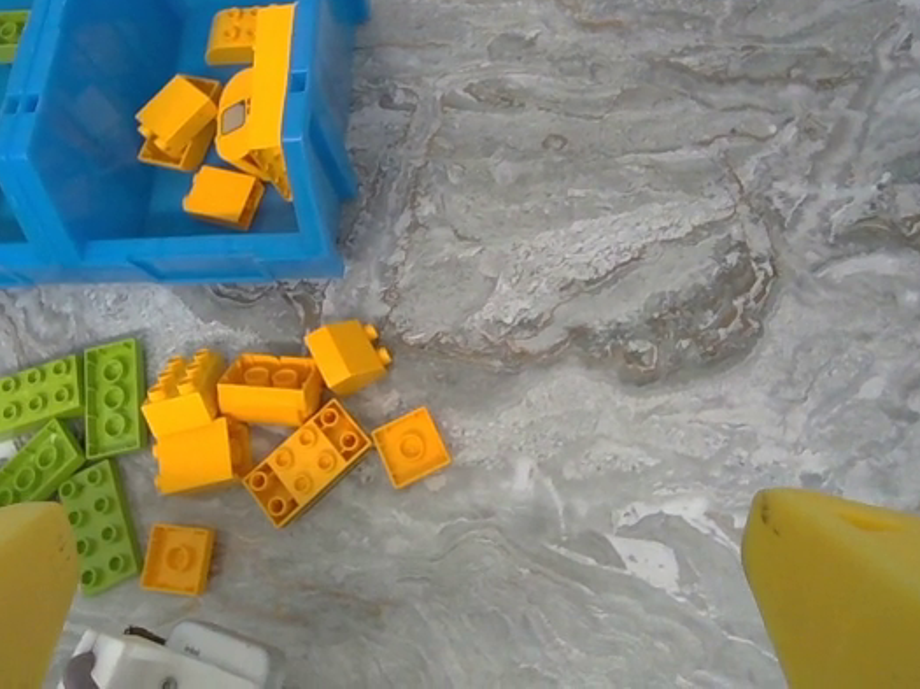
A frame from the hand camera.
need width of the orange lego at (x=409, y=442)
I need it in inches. 1.2 inches.
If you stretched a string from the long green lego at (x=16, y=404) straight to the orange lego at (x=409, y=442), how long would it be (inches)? 8.8 inches.
